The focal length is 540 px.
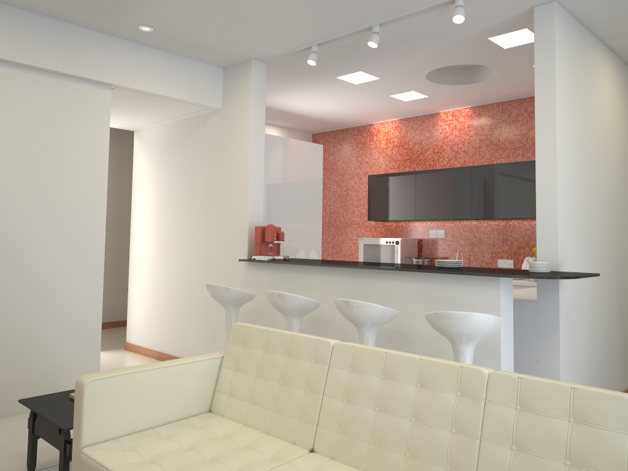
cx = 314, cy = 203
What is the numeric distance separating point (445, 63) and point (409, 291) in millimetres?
2601

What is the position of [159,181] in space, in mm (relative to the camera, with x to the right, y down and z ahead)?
(-1837, -265, 6466)

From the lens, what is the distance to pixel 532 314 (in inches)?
156

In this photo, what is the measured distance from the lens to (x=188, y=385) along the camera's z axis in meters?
2.91

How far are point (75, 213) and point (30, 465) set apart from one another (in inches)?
82.0

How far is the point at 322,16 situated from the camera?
14.3 feet

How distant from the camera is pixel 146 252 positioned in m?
6.58

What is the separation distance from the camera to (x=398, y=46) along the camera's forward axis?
4992 mm

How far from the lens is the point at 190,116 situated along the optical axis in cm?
606

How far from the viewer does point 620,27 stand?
14.7 feet

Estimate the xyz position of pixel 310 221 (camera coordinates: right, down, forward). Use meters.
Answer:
(-0.04, 0.21, 6.16)

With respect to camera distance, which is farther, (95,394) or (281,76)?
(281,76)

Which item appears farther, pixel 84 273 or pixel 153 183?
pixel 153 183

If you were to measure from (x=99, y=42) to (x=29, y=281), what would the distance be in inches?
83.1

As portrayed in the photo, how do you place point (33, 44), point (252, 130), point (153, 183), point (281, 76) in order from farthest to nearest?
1. point (153, 183)
2. point (281, 76)
3. point (252, 130)
4. point (33, 44)

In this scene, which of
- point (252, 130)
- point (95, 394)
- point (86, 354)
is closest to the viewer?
point (95, 394)

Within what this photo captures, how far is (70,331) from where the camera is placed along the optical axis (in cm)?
457

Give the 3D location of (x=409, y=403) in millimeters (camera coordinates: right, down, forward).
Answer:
(390, 820, 2222)

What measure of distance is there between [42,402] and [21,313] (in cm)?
132

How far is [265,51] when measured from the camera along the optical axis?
5176mm

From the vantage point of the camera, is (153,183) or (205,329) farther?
(153,183)

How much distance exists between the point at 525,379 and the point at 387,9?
122 inches

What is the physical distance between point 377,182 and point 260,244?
9.92 ft
